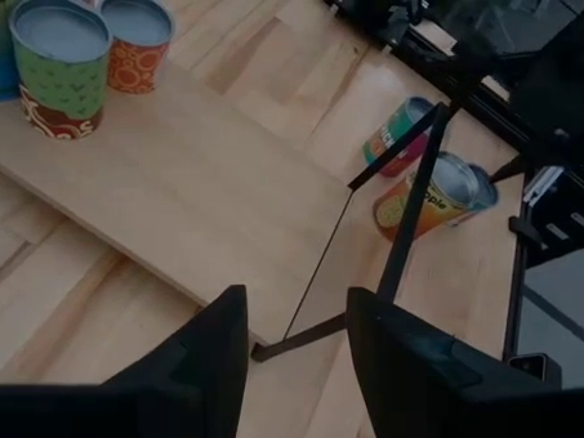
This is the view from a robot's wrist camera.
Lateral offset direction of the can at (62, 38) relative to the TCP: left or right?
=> Left.
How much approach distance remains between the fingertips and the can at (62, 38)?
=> Approx. 223 mm.
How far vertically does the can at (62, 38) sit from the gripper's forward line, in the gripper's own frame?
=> Up by 87 mm.
